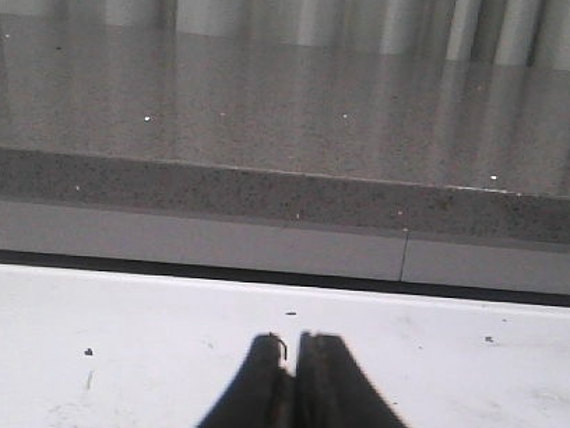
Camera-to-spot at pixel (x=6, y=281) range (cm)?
51.6 cm
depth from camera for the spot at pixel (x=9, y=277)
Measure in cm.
52.0 cm
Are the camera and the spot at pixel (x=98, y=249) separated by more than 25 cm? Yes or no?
Yes
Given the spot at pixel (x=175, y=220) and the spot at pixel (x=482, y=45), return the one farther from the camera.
The spot at pixel (x=482, y=45)
